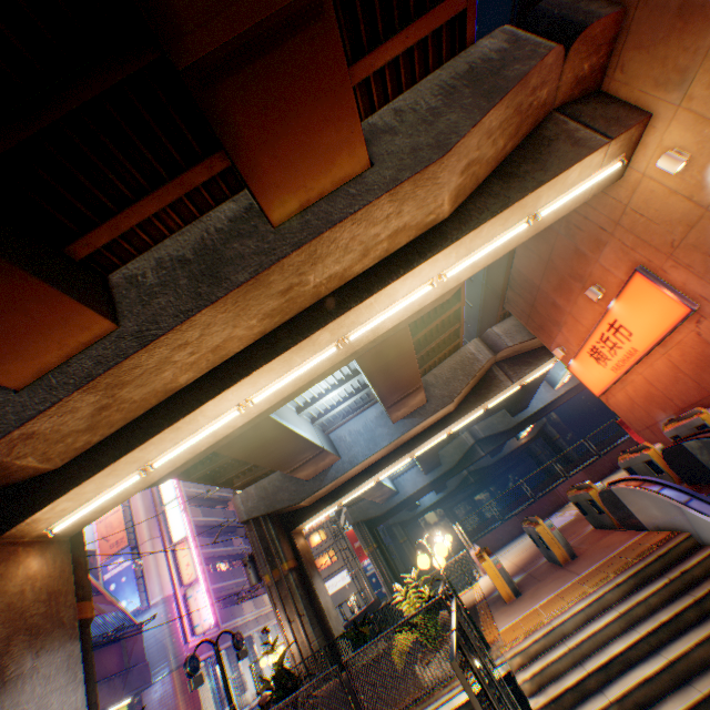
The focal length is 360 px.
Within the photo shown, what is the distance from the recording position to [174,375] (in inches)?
268

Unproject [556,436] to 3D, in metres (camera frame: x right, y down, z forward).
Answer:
(34.19, 13.85, 60.28)

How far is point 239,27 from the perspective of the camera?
422 centimetres

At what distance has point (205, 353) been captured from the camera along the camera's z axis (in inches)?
267

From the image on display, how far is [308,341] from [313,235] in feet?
6.69

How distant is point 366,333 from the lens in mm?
7953

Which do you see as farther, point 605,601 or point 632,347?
point 632,347

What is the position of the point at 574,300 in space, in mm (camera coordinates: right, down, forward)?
(7739, -1940, 12539)

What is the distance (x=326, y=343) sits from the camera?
7457 mm

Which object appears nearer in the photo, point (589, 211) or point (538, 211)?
point (538, 211)

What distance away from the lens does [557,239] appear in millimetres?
11531

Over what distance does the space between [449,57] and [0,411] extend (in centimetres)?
1121

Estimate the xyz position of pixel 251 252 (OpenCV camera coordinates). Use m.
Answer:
(-1.84, -1.82, 6.30)

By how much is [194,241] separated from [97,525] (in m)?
33.1

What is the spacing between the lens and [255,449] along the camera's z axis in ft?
42.5

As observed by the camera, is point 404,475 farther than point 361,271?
Yes

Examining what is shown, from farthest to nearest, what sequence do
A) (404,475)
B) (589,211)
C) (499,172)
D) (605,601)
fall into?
1. (404,475)
2. (589,211)
3. (499,172)
4. (605,601)

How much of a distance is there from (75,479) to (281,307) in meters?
5.22

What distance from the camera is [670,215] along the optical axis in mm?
7980

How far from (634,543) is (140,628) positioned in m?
27.6

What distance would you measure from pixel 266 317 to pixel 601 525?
10767mm

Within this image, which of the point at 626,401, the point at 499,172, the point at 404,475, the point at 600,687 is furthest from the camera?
the point at 404,475

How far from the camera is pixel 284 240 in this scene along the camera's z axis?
6.22 meters
